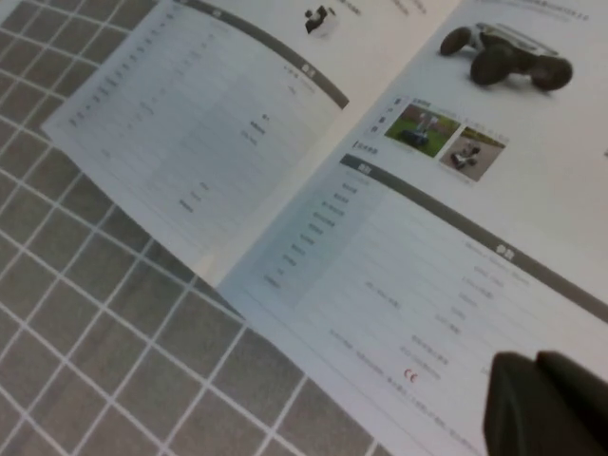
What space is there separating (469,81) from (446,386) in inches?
7.15

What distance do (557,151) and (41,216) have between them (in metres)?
0.343

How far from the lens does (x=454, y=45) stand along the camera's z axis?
36.1 centimetres

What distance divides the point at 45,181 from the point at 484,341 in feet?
1.089

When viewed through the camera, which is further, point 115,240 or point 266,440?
point 115,240

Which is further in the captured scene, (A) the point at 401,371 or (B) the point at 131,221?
(B) the point at 131,221

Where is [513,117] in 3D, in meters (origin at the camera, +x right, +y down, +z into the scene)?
(0.119, -0.069, 0.327)

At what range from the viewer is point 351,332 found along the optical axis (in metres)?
0.296

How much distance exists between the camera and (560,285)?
0.920 feet

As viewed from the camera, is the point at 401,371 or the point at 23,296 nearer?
the point at 401,371

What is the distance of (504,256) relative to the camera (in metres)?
0.293

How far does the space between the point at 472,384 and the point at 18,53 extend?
0.478 metres

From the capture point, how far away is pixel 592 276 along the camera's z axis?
27.9 cm

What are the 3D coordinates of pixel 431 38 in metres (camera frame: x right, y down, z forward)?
(0.083, -0.130, 0.372)

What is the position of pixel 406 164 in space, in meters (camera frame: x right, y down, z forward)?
(0.059, -0.043, 0.329)

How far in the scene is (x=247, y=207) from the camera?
0.352m

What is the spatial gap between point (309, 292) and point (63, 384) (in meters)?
0.164

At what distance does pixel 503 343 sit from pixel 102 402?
22.5 cm

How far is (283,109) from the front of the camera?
1.229 feet

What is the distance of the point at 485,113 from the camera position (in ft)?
1.091

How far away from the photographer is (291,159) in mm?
359
